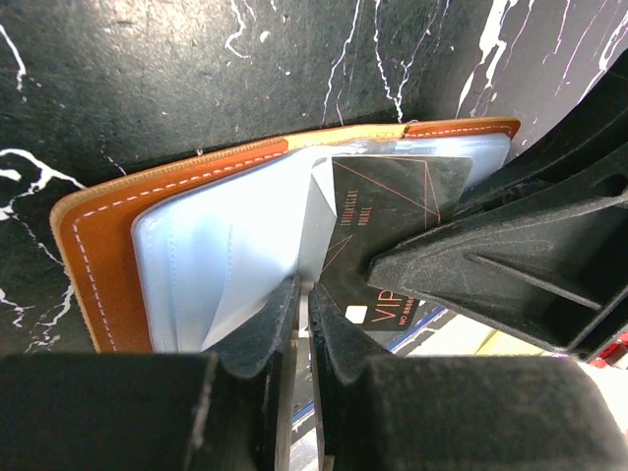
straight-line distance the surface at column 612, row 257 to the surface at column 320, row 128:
108 mm.
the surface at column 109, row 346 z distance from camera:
104 mm.
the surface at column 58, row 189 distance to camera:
74 mm.
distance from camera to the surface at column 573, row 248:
134 mm.
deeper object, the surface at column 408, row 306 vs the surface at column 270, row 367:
The surface at column 408, row 306.
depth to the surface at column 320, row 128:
111 mm.
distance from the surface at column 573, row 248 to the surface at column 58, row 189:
153 mm.
